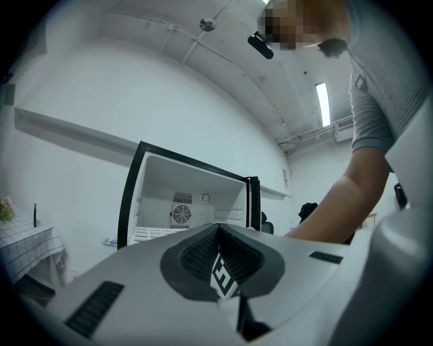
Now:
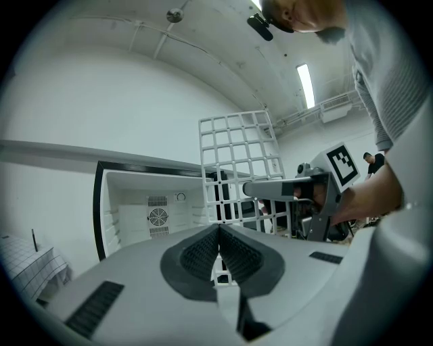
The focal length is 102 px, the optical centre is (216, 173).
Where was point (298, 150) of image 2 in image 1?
[310, 167]
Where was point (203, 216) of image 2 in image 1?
[229, 219]
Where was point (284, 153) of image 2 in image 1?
[296, 169]
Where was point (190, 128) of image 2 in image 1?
[212, 133]
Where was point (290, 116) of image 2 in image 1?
[305, 133]
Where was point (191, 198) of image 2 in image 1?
[214, 200]
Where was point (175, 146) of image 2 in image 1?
[197, 148]
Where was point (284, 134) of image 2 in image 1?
[298, 150]
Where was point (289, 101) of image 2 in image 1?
[305, 118]
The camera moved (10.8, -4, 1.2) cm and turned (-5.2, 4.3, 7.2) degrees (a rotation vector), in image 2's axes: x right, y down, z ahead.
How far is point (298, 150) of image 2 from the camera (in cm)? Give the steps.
In image 1: (310, 167)
Lens distortion: too large to triangulate
Depth by eye: about 277.6 cm
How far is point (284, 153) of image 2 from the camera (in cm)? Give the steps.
In image 1: (296, 169)
Lens distortion: too large to triangulate
Depth by eye: about 311.7 cm
